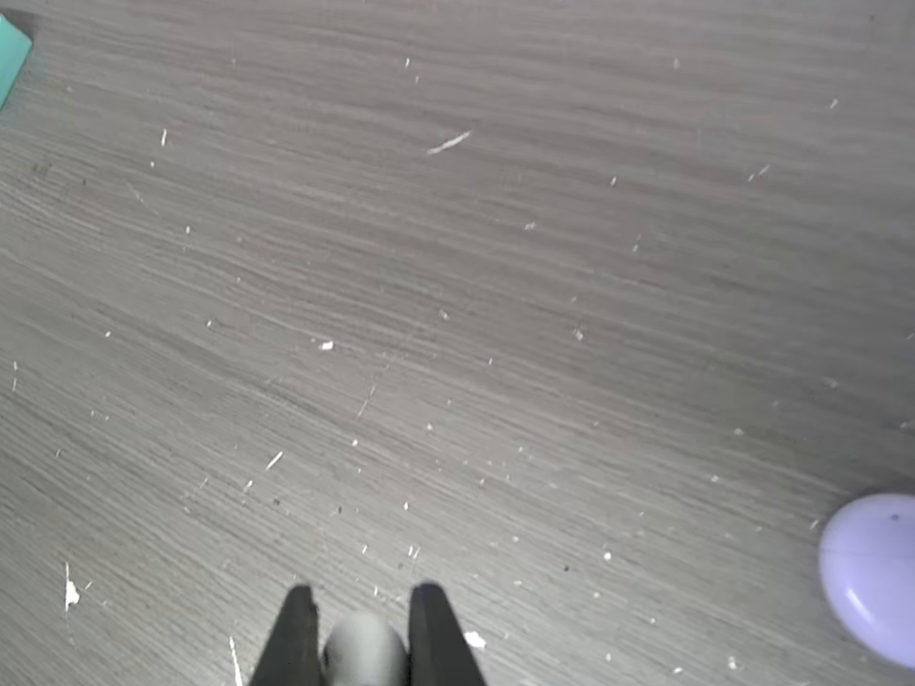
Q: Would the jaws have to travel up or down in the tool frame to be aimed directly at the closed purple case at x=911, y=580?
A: down
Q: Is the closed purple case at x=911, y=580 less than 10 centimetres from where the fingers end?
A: no
